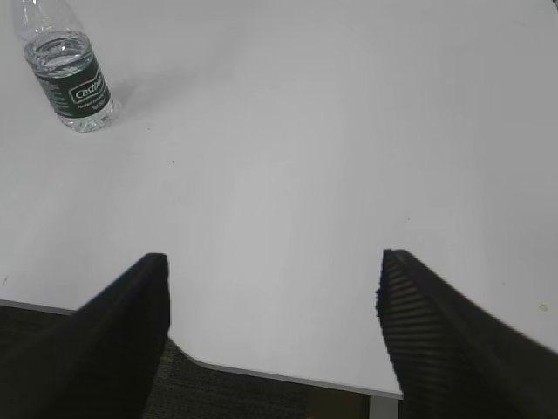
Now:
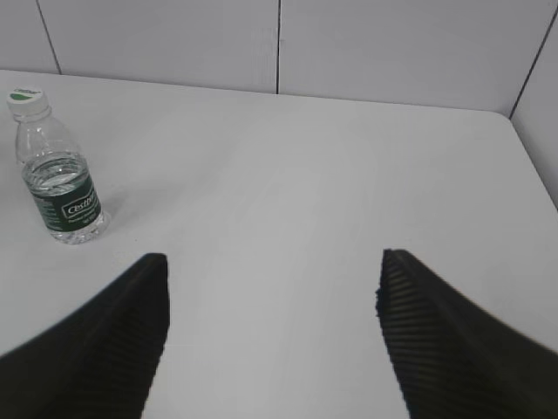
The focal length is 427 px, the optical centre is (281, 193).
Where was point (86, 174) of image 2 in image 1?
[91, 55]
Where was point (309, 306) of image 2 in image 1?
[326, 197]
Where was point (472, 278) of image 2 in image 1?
[496, 172]
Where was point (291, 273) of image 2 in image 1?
[308, 165]
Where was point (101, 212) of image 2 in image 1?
[111, 99]
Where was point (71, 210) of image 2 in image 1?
[78, 95]
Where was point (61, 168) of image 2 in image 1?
[64, 48]
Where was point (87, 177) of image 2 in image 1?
[92, 59]
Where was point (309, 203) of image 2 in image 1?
[329, 94]
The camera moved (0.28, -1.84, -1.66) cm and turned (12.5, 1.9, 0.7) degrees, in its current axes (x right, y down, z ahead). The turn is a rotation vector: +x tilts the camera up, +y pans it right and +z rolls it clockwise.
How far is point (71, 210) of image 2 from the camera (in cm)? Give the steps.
Match in image 1: (78, 95)
Lens distortion: small
Without the rotation = (78, 95) rotated by (-12.5, -1.9, -0.7) degrees = (65, 192)
Parallax in y = 192 - 210 = -18 px
Pixels from centre = 192 - 193 = -1 px
Depth = (focal length * move down - pixels from centre * move ahead) / parallax = (427 * (-1.84) - (-1) * (-1.66)) / (-18) = (-785.68 - 1.66) / (-18) = -787.34 / (-18) = 43.7 cm
